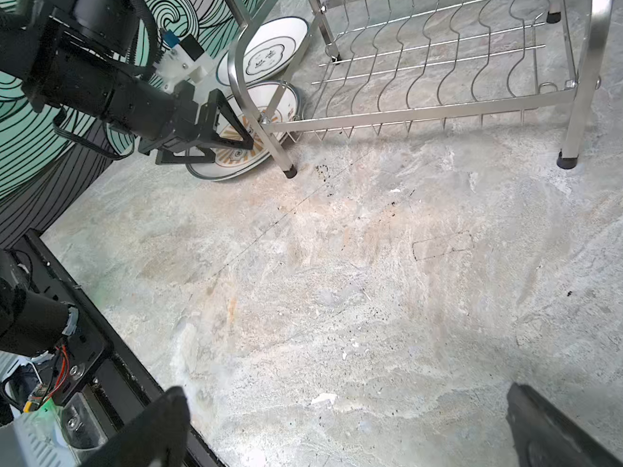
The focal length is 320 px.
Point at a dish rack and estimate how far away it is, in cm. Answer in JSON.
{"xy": [423, 33], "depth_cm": 49.6}
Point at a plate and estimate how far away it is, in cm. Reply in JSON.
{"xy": [274, 43], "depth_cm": 64.6}
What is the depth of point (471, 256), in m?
0.287
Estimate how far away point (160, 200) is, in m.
0.502
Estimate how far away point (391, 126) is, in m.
0.412
